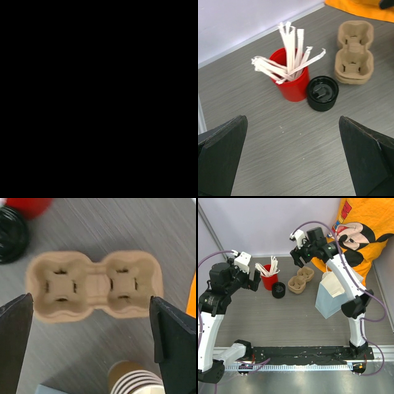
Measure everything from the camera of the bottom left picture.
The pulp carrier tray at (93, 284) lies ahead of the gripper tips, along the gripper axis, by 13.8 cm.
